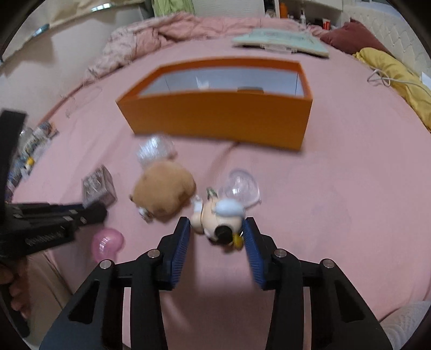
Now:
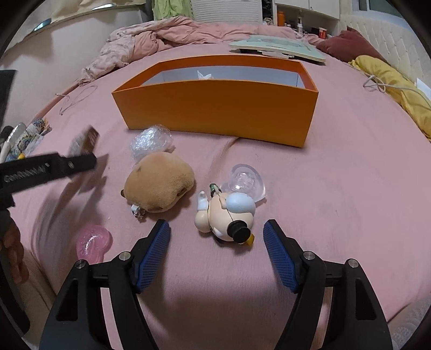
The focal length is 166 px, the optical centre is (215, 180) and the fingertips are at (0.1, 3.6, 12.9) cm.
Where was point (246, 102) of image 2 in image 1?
[243, 111]
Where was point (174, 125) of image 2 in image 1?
[176, 131]
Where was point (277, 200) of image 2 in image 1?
[270, 202]
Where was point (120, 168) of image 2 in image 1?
[127, 173]
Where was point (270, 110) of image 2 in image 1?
[266, 118]
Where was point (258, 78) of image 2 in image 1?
[257, 81]
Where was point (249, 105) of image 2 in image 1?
[246, 113]
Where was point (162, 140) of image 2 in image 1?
[165, 149]
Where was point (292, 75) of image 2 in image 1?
[292, 75]
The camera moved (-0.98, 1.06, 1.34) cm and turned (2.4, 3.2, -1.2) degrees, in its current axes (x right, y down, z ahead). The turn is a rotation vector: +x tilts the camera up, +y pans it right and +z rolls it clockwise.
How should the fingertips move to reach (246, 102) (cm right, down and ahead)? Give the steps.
Same point in image 1: (243, 111)
Lens distortion: too large to triangulate
Depth by eye ≈ 13.7 cm
Right of the camera ≈ 2.8 cm
Down from the camera ≈ -7.0 cm
Offset = (right, down, depth) - fingertips = (2.8, -7.0, 13.7) - (0.1, 3.6, 12.9) = (2.7, -10.6, 0.8) cm
Between the fingers? no
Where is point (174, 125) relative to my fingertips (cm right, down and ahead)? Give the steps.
Same point in image 1: (176, 131)
Lens distortion: small
With the camera's turn undone = (176, 131) rotated by (-2.4, -3.2, 1.2) degrees = (168, 137)
Parallax in y = 137 - 125 = 12 px
Pixels from centre = 137 - 180 = -43 px
Depth = (focal length × move down - pixels from centre × move ahead) / parallax = (166 × 1.06 - (-43) × 1.34) / 12 = (175.96 - (-57.62)) / 12 = 233.58 / 12 = 19.5 cm
Right of the camera ≈ -5.1 cm
Down from the camera ≈ -6.8 cm
Offset = (right, down, depth) - fingertips = (-5.1, -6.8, 19.5) - (0.1, 3.6, 12.9) = (-5.2, -10.4, 6.6) cm
Between the fingers? no
